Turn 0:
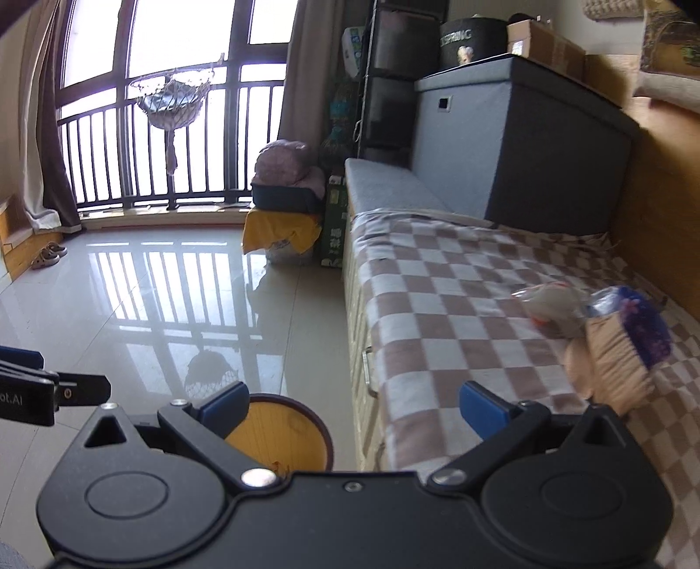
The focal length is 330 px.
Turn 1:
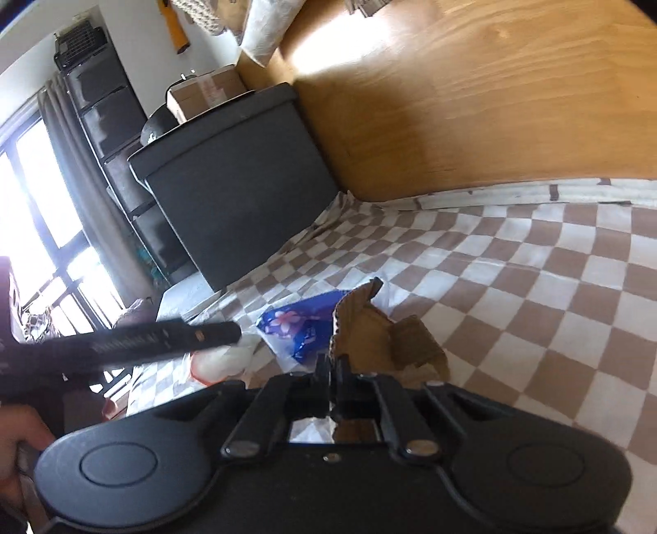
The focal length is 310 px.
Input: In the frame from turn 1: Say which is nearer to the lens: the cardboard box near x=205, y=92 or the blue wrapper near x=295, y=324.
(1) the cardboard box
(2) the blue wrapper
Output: (2)
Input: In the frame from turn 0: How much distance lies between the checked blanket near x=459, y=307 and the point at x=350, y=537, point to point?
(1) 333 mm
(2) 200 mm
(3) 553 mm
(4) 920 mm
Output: (1)
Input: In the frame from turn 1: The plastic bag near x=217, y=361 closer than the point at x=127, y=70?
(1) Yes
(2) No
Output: (1)
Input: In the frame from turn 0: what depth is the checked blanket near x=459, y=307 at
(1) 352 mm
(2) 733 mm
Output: (1)
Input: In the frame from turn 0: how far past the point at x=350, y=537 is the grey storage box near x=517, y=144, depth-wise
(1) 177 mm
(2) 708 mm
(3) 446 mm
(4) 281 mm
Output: (3)
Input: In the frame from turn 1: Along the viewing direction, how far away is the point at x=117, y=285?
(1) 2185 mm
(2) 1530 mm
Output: (2)
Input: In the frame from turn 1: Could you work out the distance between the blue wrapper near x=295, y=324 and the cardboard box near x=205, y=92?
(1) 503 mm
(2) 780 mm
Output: (2)
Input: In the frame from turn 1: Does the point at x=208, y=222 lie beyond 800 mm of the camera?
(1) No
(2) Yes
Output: (1)
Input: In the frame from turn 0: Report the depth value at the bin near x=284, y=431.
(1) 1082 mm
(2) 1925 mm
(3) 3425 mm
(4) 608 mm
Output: (4)
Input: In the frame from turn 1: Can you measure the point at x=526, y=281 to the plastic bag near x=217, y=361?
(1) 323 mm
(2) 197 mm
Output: (1)
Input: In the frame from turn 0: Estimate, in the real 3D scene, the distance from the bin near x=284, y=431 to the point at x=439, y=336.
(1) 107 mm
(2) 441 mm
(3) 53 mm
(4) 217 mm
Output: (2)
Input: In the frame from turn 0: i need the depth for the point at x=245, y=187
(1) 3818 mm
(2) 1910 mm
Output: (2)
